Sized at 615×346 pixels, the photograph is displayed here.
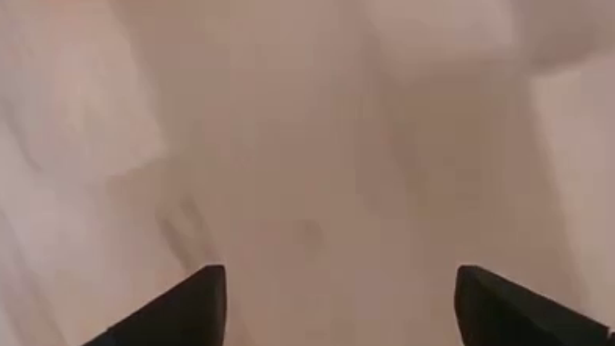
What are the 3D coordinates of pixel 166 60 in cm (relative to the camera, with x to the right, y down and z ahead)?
(-5.7, -4.5, 20.8)

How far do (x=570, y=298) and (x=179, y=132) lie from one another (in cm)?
17.2

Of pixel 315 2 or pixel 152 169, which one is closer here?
pixel 315 2

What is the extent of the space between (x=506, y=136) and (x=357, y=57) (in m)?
0.063

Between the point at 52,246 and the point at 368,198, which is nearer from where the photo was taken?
the point at 368,198

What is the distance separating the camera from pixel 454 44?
0.187 meters

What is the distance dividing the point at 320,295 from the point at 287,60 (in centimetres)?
9.9

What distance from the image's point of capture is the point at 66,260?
236mm

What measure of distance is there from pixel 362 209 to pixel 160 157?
0.088 metres

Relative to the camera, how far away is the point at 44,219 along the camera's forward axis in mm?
234

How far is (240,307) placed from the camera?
0.225 meters

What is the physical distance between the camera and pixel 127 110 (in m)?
0.215

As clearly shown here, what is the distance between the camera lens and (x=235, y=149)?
210 millimetres

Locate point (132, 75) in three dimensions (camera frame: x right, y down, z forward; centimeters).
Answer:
(-7.3, -4.0, 21.1)

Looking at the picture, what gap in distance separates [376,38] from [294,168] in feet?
0.194

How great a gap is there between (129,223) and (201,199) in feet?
0.122

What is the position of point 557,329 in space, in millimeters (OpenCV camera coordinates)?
(36, 23, 72)

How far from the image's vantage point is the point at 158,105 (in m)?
0.212

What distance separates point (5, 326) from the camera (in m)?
0.252

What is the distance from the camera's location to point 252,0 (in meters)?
0.197

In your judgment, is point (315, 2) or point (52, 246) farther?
point (52, 246)

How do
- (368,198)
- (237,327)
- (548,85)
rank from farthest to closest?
(237,327), (368,198), (548,85)

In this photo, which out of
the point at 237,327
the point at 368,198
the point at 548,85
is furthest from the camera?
the point at 237,327
